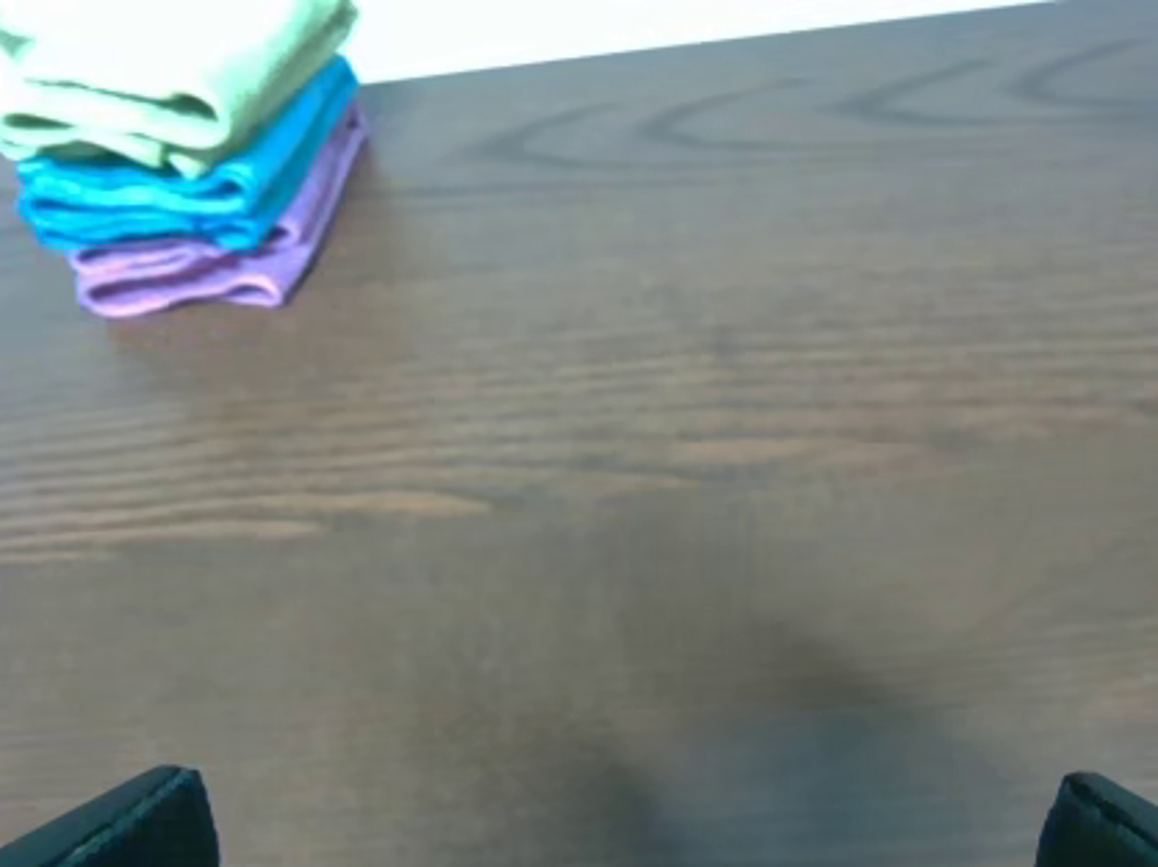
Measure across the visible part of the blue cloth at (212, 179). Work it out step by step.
Real size ≈ 13.0 cm
Endpoints: (40, 236), (319, 145)
Apparent size = √((319 − 40)² + (236 − 145)²) = 293 px
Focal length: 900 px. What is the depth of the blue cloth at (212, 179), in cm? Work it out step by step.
Distance from the camera = focal length × real size ÷ apparent size = 900 × 13.0 ÷ 293 = 39.9 cm
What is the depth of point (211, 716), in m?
0.282
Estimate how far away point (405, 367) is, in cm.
38.0
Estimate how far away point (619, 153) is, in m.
0.476
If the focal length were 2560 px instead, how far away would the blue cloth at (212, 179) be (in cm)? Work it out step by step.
Distance from the camera = focal length × real size ÷ apparent size = 2560 × 13.0 ÷ 293 = 113.6 cm
